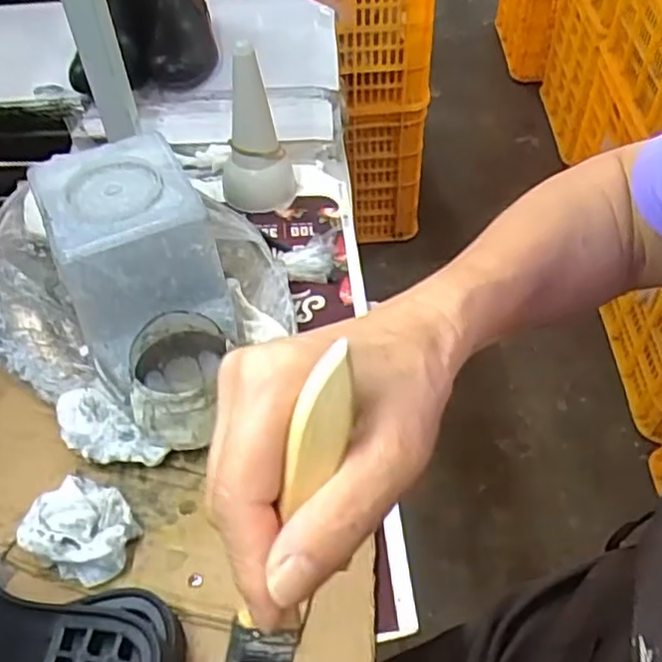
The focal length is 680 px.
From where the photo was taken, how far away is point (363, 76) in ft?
4.518

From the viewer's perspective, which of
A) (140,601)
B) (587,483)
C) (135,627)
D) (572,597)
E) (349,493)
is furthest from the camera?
(587,483)

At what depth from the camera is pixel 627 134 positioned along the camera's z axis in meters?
1.440

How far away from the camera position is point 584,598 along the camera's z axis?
1.406ft

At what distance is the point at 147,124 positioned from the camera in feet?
2.447

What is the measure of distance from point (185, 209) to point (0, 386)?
218 mm

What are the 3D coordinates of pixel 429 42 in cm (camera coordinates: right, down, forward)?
(19.3, -56.5, 133.8)

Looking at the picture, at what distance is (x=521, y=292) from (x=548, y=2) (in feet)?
6.335

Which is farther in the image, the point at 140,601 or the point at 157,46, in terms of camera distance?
the point at 157,46

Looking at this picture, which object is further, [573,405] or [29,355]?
[573,405]

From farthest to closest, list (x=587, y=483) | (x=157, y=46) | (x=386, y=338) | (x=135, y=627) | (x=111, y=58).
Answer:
(x=587, y=483), (x=157, y=46), (x=111, y=58), (x=135, y=627), (x=386, y=338)

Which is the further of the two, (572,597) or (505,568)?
(505,568)

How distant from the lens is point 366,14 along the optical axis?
1277mm

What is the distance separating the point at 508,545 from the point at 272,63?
91.1 centimetres

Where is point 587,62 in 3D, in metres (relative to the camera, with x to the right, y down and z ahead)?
(0.629, -0.659, 1.679)

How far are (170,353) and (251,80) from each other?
0.257 m

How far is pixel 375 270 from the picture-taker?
1.650 m

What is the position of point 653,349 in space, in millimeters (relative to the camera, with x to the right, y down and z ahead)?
(595, 35, 1260)

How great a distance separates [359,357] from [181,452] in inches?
10.45

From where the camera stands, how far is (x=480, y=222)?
1974 millimetres

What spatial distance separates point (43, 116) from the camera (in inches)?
31.87

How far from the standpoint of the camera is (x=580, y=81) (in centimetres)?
174.2

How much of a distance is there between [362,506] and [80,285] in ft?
0.943
